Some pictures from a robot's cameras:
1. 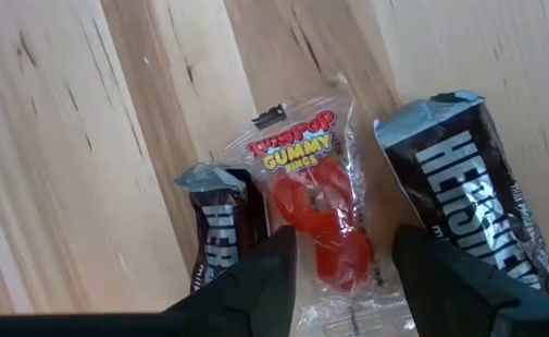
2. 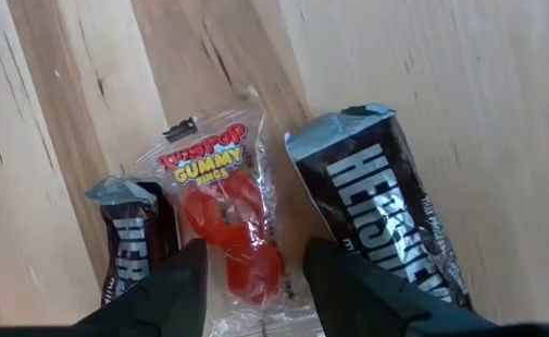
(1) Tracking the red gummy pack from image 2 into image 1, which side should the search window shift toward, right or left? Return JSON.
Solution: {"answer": "right"}
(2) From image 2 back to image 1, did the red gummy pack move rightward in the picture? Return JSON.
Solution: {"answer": "yes"}
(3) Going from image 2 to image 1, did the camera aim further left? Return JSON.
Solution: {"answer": "yes"}
